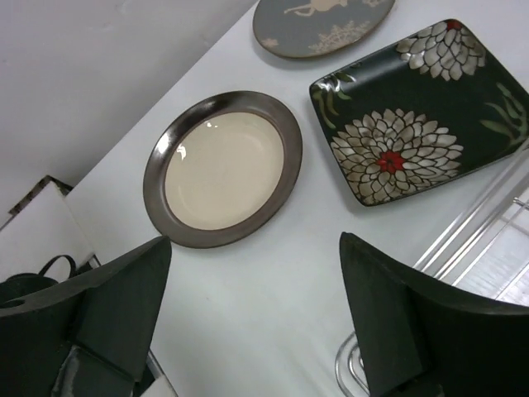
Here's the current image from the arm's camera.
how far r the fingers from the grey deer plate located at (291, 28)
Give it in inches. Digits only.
17.5
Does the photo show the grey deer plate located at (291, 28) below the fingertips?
no
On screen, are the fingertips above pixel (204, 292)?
yes
